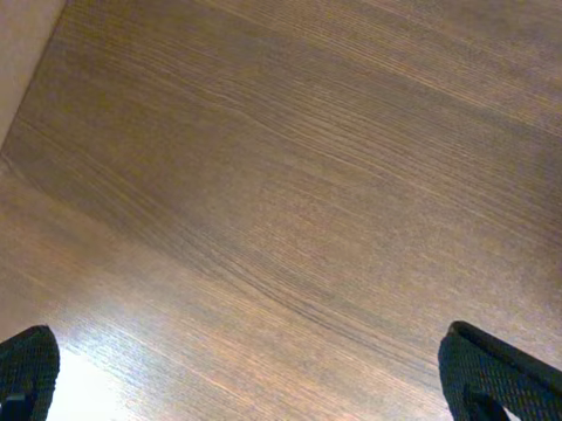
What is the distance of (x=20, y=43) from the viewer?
0.425m

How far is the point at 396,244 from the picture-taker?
394mm

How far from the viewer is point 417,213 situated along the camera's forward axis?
0.394 meters

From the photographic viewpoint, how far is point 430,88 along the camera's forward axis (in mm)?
401

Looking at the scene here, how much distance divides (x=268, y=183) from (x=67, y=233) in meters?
0.246

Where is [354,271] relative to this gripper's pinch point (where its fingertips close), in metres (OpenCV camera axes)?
(0.081, 0.029, 0.301)

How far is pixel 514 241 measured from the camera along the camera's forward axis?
1.255 feet

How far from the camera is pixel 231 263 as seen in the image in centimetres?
40.9

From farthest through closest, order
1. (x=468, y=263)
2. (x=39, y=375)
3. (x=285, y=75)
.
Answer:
(x=285, y=75) → (x=468, y=263) → (x=39, y=375)

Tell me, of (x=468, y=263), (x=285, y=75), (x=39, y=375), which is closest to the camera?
(x=39, y=375)

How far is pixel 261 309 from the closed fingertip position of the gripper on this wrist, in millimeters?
316

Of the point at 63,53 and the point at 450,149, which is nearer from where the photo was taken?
the point at 450,149

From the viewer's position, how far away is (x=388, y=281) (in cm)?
39.2

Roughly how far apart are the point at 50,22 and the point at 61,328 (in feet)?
1.217

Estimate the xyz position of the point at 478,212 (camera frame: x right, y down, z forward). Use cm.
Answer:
(19.5, 0.2, 38.8)

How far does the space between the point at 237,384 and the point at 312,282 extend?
135 mm

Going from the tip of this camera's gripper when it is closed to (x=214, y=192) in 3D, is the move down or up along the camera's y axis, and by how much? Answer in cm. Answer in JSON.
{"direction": "up", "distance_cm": 5.4}

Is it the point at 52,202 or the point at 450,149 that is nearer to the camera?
the point at 450,149

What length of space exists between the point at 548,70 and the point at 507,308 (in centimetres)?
23.8

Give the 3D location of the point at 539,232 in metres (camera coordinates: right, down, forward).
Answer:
(0.249, 0.021, 0.381)

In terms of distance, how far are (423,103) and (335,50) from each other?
10.8 cm

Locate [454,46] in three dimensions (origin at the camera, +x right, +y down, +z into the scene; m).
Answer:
(0.178, -0.169, 0.401)

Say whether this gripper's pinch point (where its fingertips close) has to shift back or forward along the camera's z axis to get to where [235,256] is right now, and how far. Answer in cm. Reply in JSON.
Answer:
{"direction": "forward", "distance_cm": 31.4}

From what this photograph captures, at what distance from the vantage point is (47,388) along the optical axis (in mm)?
87

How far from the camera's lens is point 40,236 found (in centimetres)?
43.4

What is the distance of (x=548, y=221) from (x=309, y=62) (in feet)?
0.941

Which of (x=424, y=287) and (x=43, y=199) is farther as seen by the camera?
(x=43, y=199)
